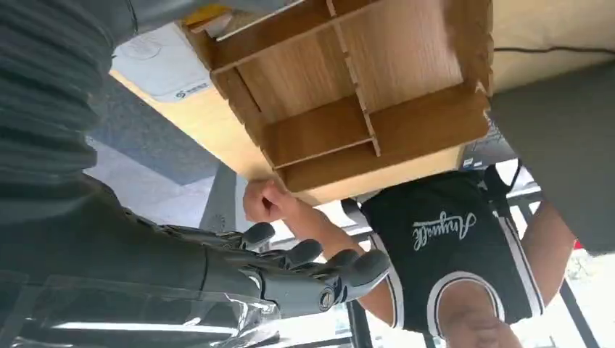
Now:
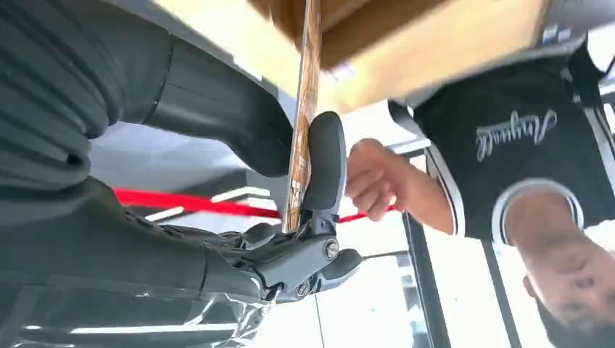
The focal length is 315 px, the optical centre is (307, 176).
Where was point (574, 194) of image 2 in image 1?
[495, 290]
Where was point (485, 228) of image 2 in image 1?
[426, 321]
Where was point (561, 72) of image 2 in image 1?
[478, 184]
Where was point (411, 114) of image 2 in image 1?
[359, 207]
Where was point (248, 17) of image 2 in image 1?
[237, 132]
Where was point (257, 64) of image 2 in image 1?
[236, 166]
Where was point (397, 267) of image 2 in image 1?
out of view
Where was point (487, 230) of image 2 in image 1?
[428, 323]
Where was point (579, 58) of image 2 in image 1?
[490, 175]
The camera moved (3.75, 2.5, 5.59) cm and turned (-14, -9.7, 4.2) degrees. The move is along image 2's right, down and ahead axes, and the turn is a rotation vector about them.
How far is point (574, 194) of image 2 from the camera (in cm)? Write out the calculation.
Match in image 1: (495, 290)
Lens distortion: small
With the camera's turn undone = (495, 290) rotated by (14, 9.7, -4.2) degrees = (569, 200)
Disparity in y = 200 - 194 = 6 px, too small to triangulate
Depth ≈ 70.6 cm
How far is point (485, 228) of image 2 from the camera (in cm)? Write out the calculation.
Match in image 1: (426, 321)
Lens distortion: small
With the camera's turn undone = (426, 321) rotated by (14, 9.7, -4.2) degrees = (488, 233)
Disparity in y = 233 - 228 = 5 px, too small to triangulate
Depth ≈ 76.7 cm
